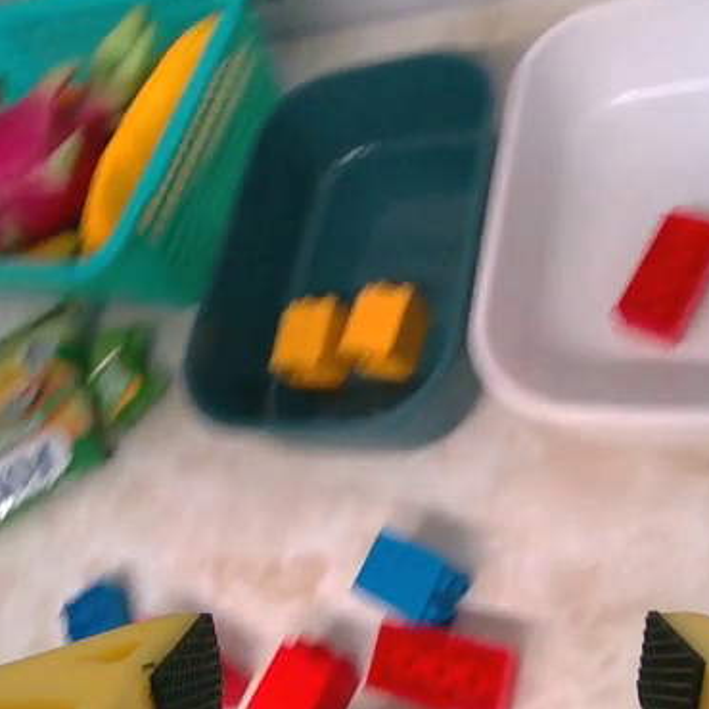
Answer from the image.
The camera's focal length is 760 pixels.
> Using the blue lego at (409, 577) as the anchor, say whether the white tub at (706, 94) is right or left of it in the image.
Right.
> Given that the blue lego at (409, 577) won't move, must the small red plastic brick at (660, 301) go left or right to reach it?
Left.
